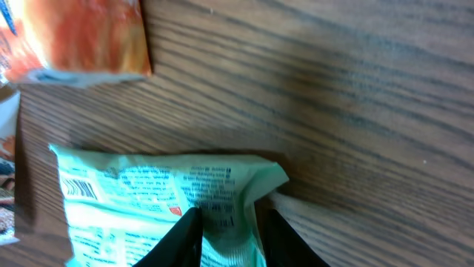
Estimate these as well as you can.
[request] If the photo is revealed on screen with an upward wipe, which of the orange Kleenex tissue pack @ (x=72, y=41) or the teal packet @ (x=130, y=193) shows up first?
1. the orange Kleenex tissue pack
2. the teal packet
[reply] 2
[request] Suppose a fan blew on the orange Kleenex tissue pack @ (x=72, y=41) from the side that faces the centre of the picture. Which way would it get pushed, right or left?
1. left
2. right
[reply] 1
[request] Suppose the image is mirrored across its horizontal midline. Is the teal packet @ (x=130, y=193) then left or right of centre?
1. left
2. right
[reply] 1
